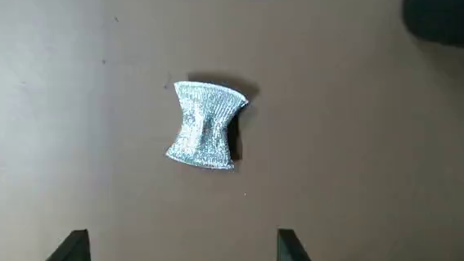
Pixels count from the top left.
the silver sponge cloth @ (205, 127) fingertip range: 264 mm
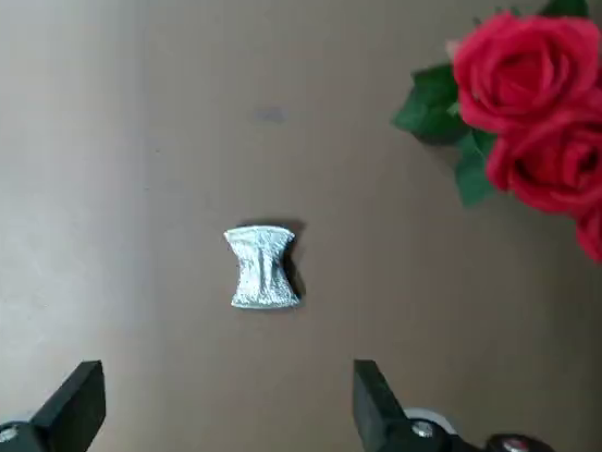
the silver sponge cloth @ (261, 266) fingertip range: 421 mm
